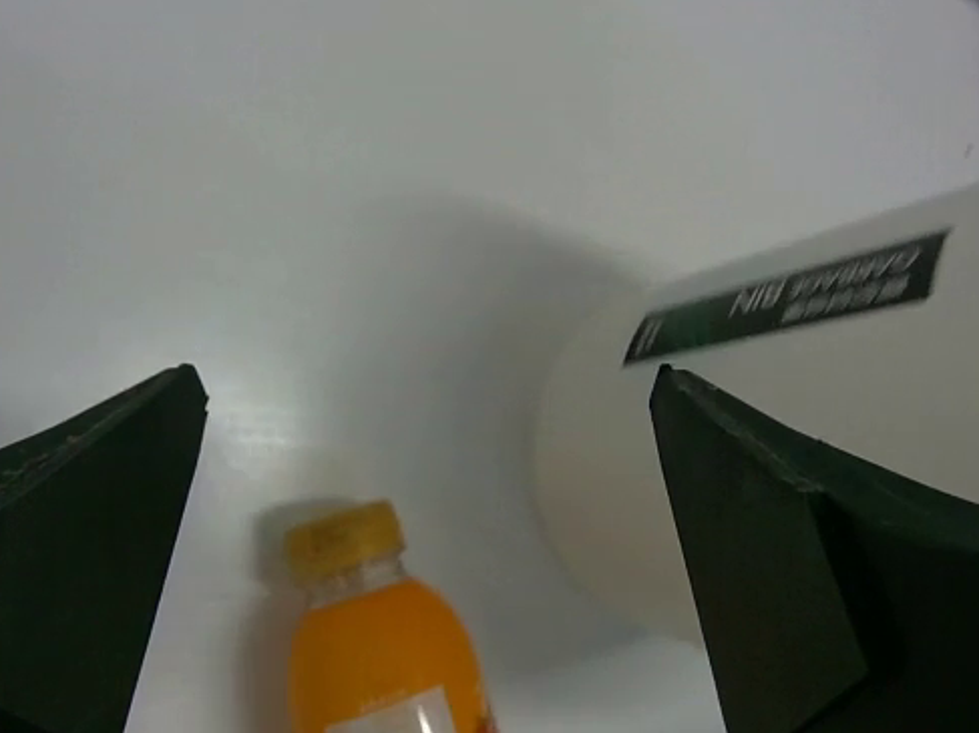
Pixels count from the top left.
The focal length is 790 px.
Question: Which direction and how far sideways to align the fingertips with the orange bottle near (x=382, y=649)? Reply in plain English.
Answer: About 1.7 centimetres left.

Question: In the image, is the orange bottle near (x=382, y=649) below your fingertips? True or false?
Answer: True.

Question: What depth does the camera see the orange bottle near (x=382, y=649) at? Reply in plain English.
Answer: It's about 23.7 centimetres away.

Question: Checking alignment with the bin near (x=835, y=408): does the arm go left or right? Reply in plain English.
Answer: From what I can see, right.

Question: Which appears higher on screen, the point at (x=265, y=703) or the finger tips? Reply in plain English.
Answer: The finger tips are higher in the camera image.

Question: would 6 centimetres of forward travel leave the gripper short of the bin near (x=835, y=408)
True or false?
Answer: False

